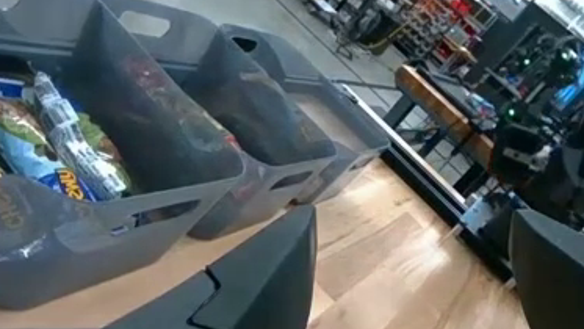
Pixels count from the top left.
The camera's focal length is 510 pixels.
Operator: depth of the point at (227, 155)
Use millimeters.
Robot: ~355 mm.
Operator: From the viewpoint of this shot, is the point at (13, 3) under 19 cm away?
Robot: Nope.
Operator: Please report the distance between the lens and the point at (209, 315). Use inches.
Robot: ~2.5 in.
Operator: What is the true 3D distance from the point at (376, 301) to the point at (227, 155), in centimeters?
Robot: ~20.8 cm.
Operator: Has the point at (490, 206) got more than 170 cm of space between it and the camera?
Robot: Nope.
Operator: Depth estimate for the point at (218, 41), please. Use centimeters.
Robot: ~51.7 cm.
